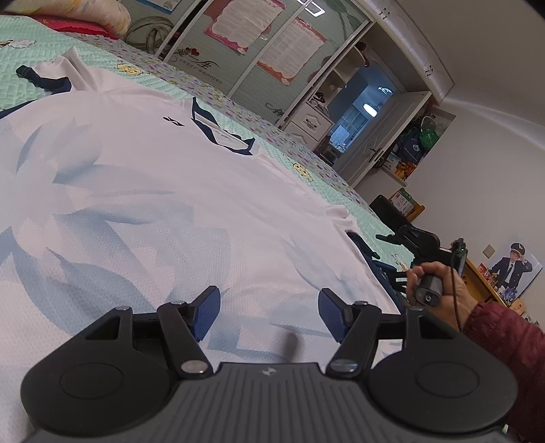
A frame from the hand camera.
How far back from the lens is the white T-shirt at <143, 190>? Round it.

Roughly 0.17 m from the viewpoint.

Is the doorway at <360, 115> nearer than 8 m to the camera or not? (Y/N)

Y.

